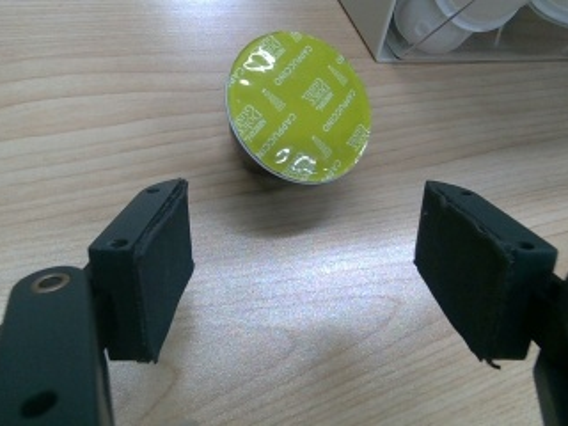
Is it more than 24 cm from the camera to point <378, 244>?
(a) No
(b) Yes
(a) No
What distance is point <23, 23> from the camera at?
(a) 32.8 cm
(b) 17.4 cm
(b) 17.4 cm
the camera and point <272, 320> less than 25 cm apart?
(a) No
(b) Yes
(b) Yes
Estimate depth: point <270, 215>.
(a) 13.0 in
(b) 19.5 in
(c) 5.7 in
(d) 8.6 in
(c) 5.7 in
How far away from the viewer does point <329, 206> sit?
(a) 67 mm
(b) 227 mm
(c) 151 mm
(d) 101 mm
(c) 151 mm
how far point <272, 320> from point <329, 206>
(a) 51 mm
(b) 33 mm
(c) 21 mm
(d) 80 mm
(a) 51 mm
